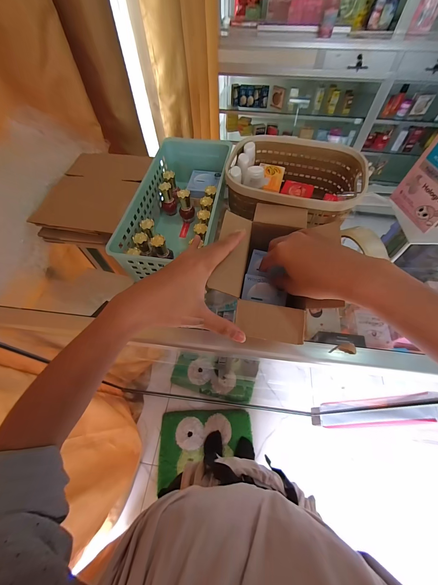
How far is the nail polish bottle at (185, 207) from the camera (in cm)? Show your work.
Endpoints: (184, 189), (188, 222)
Physical span ~ 6.3 cm
Span in the image = sqrt((188 - 184)**2 + (222 - 189)**2) = 33 px
Focal length ~ 230 px
Distance = focal length * physical span / span in the image = 230 * 6.3 / 33 = 43.9 cm
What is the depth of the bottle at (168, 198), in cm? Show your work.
Endpoints: (165, 181), (170, 216)
Physical span ~ 6.6 cm
Span in the image = sqrt((170 - 165)**2 + (216 - 181)**2) = 35 px
Distance = focal length * physical span / span in the image = 230 * 6.6 / 35 = 43.4 cm
